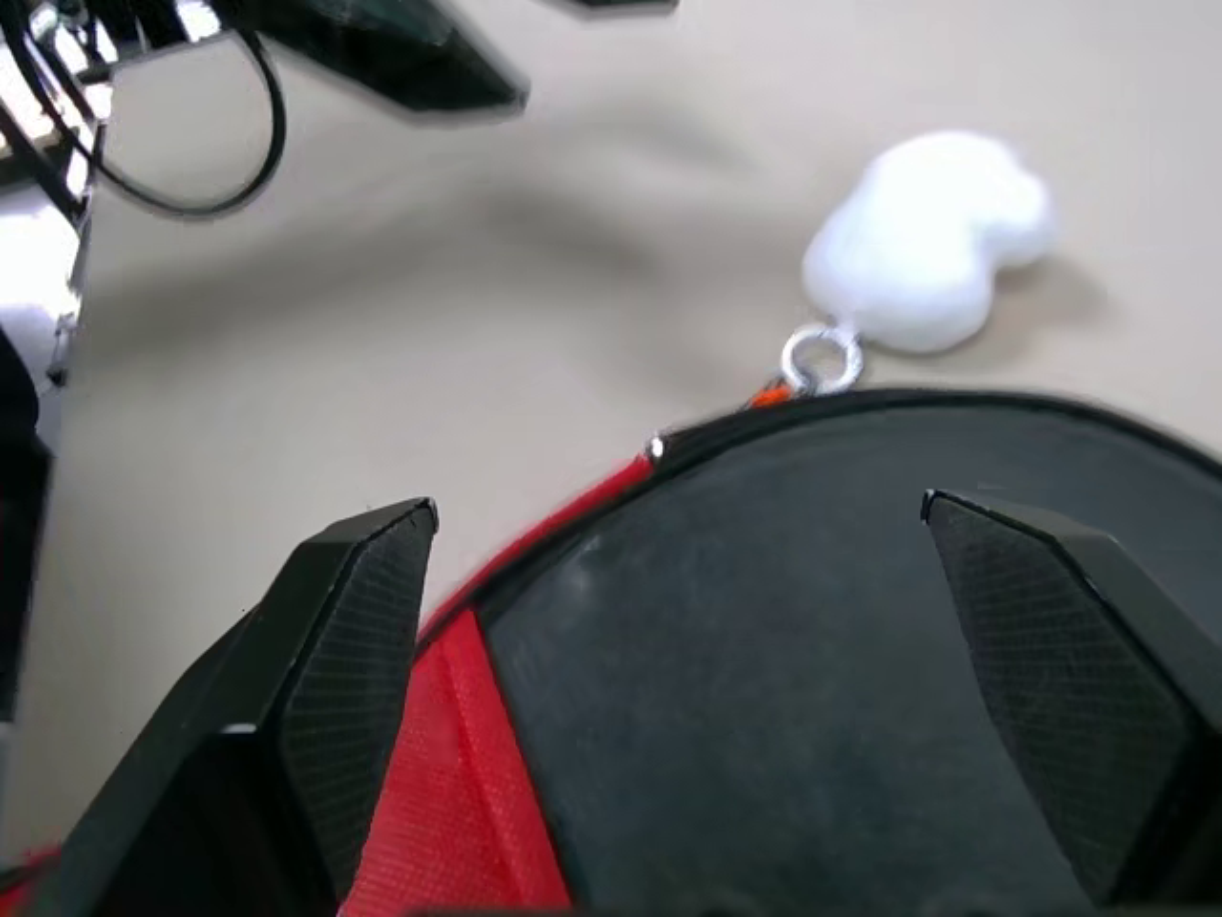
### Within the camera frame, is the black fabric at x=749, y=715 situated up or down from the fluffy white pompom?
down

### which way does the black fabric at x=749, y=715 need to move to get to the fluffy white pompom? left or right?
right

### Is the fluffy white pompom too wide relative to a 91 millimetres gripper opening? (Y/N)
N

